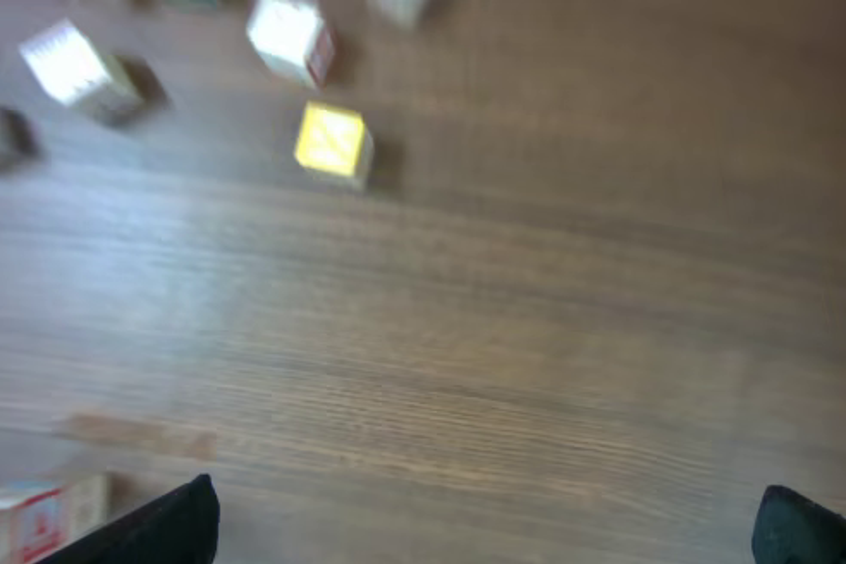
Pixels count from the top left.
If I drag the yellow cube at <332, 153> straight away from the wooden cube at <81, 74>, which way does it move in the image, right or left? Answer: right
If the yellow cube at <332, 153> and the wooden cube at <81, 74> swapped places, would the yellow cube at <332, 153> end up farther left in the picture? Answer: yes
